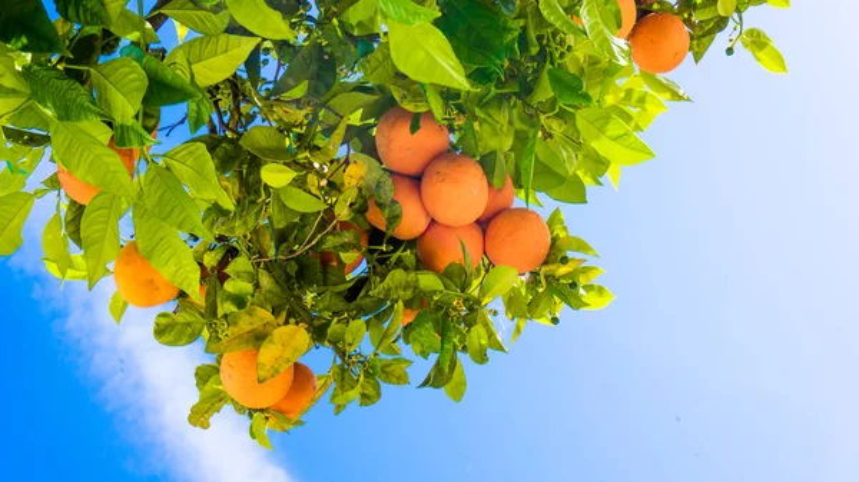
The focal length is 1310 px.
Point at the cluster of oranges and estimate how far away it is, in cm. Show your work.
Location: (453, 200)
Edges: (377, 135), (531, 269)
Span in the image = √((531 - 377)² + (269 - 135)²) = 204 px
Actual span ≈ 21.2 cm
Depth = focal length · actual span / span in the image = 1310 · 21.2 / 204 = 136.1 cm
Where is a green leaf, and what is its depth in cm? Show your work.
Location: (166, 252)
Edges: (135, 205), (201, 301)
Span in the image = √((201 - 135)² + (301 - 205)²) = 116 px
Actual span ≈ 10.1 cm
Depth = focal length · actual span / span in the image = 1310 · 10.1 / 116 = 114.1 cm
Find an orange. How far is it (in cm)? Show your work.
Location: (89, 189)
Edges: (65, 190), (138, 153)
Span in the image = √((138 - 65)² + (190 - 153)²) = 82 px
Actual span ≈ 7.8 cm
Depth = focal length · actual span / span in the image = 1310 · 7.8 / 82 = 124.6 cm
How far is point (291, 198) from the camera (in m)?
1.28
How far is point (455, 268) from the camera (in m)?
1.34
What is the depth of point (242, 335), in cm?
132.8
